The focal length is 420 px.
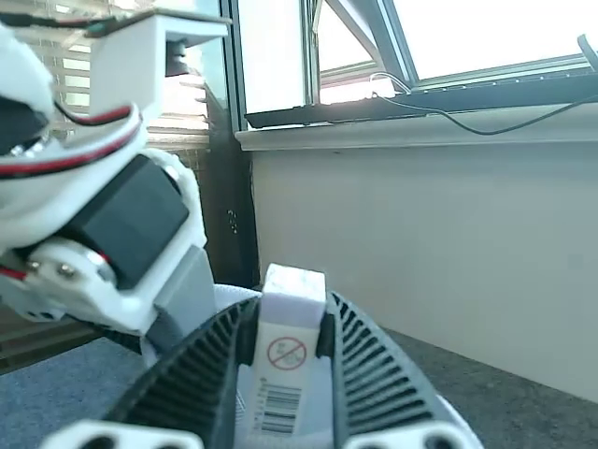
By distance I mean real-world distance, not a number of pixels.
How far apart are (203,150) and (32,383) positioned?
39.9 cm

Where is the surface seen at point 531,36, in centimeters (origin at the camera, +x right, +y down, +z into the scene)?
(37.5, -32.1, 71.8)

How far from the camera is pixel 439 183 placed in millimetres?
472

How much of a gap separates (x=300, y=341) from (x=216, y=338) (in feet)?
0.088

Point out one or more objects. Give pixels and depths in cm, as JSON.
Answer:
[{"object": "eraser", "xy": [285, 359], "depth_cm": 12.3}]

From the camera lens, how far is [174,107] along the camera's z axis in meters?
0.666

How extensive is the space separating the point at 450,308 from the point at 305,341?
0.413 meters

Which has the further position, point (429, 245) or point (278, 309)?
point (429, 245)

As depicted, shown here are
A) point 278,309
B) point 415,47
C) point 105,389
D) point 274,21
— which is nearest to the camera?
point 278,309

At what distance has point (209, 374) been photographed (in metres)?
0.093

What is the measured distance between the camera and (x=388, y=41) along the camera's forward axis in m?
0.889

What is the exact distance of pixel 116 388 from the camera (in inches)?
18.06

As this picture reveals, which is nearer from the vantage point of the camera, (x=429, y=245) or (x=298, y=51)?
(x=429, y=245)

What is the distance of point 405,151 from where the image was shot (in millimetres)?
498

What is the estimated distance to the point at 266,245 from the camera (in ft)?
2.421

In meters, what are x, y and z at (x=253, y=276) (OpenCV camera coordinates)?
(-0.103, 0.094, 0.769)

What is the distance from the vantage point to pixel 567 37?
0.681 metres

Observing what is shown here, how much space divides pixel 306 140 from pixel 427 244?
216 millimetres
